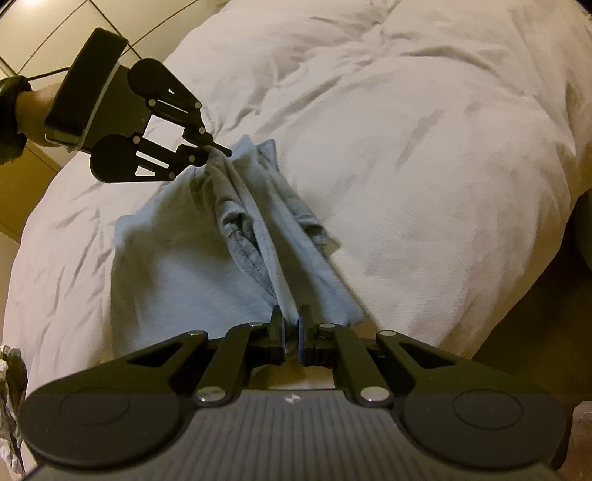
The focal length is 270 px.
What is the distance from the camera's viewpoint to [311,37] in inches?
15.63

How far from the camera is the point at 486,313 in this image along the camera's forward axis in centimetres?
16.8

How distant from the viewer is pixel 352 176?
24.4cm

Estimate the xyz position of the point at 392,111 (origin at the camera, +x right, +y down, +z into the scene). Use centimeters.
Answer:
(10.5, -15.0, 25.5)

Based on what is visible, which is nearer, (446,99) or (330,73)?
(446,99)

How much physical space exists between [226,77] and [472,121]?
46.3cm

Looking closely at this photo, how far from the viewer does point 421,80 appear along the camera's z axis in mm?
257

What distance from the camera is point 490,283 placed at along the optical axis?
16.8 cm

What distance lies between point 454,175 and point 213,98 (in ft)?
1.553

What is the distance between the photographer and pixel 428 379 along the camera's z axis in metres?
0.059

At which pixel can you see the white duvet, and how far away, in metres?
[425,155], 0.216 metres

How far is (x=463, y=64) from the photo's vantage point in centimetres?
24.3

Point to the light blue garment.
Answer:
(177, 266)

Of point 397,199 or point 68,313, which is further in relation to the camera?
point 68,313

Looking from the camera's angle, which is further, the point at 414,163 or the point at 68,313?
the point at 68,313

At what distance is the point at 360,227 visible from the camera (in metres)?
0.219

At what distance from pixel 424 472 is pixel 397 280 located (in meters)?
0.163

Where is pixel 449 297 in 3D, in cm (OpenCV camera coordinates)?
(10.8, 3.1, 17.0)

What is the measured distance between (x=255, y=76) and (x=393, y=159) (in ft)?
1.112
